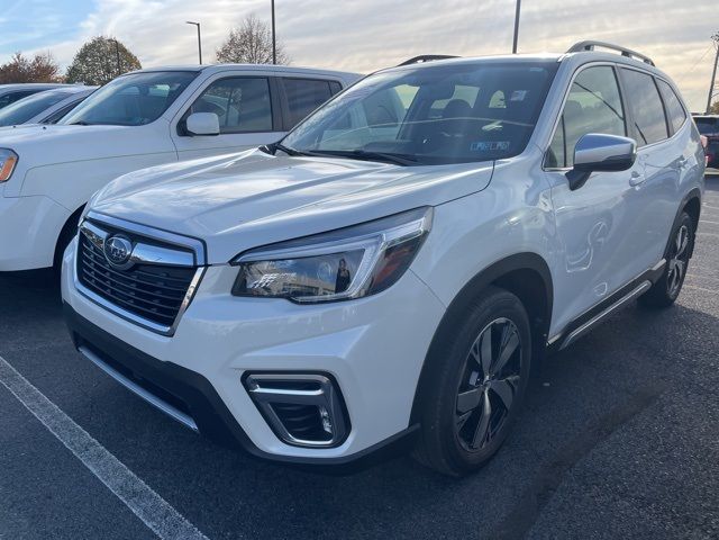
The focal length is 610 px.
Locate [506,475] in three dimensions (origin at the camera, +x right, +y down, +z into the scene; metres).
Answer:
(0.63, 0.88, 2.63)

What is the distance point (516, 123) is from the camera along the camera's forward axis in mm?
2877

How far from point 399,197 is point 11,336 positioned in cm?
317

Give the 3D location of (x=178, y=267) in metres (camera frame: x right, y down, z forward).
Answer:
(-0.63, -0.01, 2.12)

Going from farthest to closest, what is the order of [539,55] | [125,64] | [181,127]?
1. [125,64]
2. [181,127]
3. [539,55]

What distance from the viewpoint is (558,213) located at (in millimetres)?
2736

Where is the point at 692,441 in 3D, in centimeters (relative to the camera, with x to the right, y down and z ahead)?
(159, 82, 291)

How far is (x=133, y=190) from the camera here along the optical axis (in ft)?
9.06

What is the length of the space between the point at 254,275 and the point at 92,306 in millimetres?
901

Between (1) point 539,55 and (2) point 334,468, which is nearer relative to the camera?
(2) point 334,468

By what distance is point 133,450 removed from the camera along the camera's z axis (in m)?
2.76

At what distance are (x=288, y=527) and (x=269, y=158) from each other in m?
1.92

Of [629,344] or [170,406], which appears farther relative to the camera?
[629,344]

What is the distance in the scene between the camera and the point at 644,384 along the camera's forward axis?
3.51 m

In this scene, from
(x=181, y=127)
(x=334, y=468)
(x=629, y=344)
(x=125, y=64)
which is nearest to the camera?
(x=334, y=468)

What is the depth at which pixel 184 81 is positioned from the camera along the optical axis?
5156 millimetres

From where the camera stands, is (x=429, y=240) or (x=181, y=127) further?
(x=181, y=127)

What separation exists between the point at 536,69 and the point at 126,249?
218cm

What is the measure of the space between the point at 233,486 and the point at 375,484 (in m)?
0.59

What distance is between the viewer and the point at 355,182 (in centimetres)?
249

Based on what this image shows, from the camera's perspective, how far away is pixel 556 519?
92.4 inches

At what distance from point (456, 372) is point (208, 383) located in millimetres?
885

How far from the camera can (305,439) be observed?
2.05 m
